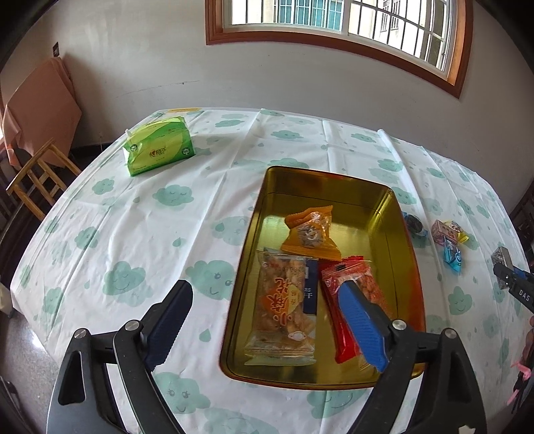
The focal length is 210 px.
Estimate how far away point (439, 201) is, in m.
0.314
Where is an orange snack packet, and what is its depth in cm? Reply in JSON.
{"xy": [308, 238], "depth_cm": 21.5}
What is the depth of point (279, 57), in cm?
83.9
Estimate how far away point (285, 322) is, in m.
0.152
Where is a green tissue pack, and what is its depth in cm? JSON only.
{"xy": [158, 144], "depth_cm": 31.3}
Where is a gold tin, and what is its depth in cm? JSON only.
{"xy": [367, 222], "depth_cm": 27.0}
